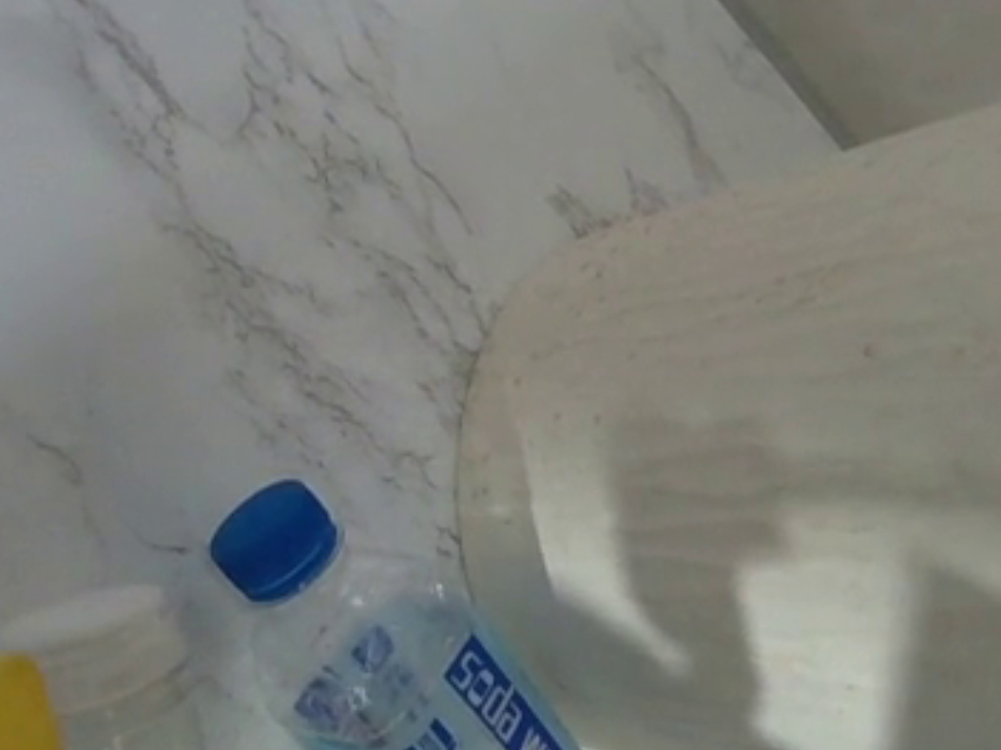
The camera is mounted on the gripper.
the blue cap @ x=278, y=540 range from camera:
30.1 centimeters.
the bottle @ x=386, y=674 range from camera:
30.8 centimeters.
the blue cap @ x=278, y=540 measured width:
3.2 centimeters.
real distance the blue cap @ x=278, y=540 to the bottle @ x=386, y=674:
4.8 centimeters.
